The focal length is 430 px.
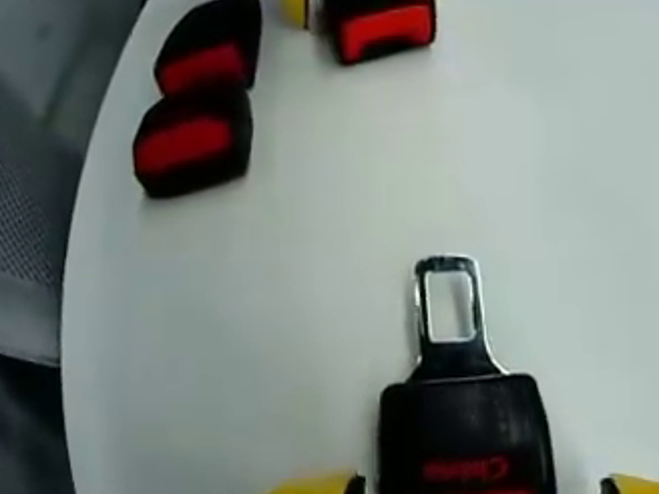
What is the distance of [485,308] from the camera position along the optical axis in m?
0.14

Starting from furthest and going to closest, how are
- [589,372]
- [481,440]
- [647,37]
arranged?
[647,37]
[589,372]
[481,440]

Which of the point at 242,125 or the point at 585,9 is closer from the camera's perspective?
the point at 242,125

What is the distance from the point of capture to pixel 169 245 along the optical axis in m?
0.18

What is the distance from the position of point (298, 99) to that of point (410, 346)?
0.13 metres

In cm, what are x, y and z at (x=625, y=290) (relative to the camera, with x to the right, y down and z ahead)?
(11.3, 1.6, 13.6)

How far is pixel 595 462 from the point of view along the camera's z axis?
11.3 cm

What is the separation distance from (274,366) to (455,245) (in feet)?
0.27

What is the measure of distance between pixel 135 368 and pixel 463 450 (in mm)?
132

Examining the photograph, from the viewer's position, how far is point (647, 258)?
0.14 meters

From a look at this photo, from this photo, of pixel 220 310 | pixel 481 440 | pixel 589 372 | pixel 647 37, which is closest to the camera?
pixel 481 440

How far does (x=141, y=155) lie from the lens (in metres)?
0.17

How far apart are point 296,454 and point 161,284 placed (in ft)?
0.29

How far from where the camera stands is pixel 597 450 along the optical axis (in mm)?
115

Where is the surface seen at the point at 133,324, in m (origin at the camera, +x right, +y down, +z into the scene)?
(-0.087, 0.030, 0.170)

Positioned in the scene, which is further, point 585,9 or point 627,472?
point 585,9

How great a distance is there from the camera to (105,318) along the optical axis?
174 millimetres

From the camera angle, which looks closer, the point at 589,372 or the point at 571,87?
the point at 589,372

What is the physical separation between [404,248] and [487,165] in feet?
0.17

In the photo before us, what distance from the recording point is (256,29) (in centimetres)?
20.6

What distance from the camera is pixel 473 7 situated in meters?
0.22

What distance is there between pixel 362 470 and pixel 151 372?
92 mm

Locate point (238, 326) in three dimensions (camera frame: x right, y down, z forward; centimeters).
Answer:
(-3.6, 2.9, 16.0)
